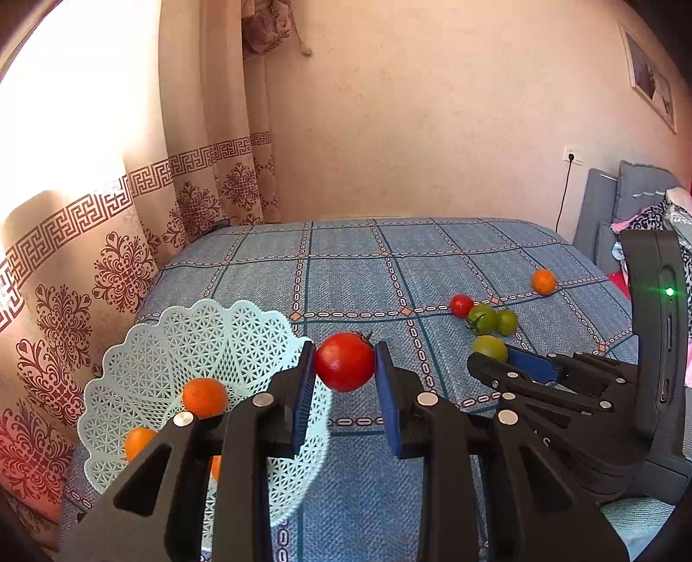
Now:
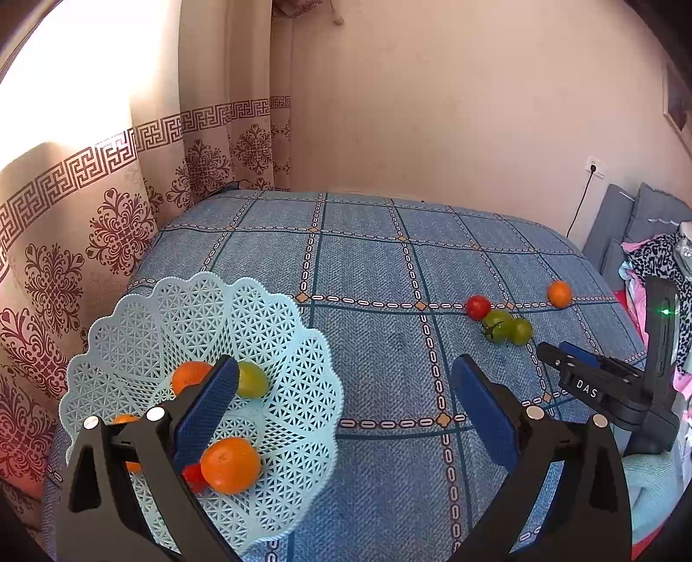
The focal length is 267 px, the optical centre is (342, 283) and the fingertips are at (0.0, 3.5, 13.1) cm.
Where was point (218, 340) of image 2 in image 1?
[222, 359]
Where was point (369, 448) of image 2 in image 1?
[367, 443]
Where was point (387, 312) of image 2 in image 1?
[375, 321]
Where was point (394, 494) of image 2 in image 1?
[396, 484]
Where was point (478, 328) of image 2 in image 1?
[464, 324]
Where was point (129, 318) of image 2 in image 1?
[139, 346]
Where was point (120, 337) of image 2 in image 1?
[132, 363]
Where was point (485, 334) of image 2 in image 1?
[471, 329]
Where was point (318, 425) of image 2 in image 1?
[314, 420]
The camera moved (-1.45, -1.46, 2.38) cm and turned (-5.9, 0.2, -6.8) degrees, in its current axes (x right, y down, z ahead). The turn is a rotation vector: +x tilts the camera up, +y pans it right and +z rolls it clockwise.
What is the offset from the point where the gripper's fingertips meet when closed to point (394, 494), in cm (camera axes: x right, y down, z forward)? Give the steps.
Match in image 1: (396, 484)
Lens distortion: too large to triangulate
Estimated depth ≈ 14.1 cm
Right of the camera ≈ 3.6 cm
Down from the camera ≈ 14.8 cm
From the fingertips = (right, down, depth) − fingertips = (3.6, 14.8, 14.1) − (0.0, 3.5, 13.1) = (3.6, 11.3, 1.0) cm
Between the fingers? no
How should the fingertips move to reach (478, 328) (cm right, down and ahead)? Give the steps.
Match in image 1: (464, 324)
Lens distortion: too large to triangulate
Estimated depth ≈ 26.2 cm
Right of the camera ≈ 14.9 cm
Down from the camera ≈ 4.9 cm
From the fingertips = (right, down, depth) − fingertips = (14.9, 4.9, 26.2) − (0.0, 3.5, 13.1) = (14.9, 1.4, 13.1) cm
Between the fingers? no
